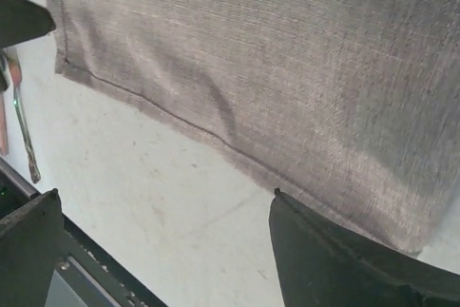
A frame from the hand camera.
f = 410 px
The lateral move that lines the hand up with the cloth at (313,40) is 57 mm to the right.
From the viewpoint of this photo, the cloth at (313,40) is 158 mm away.
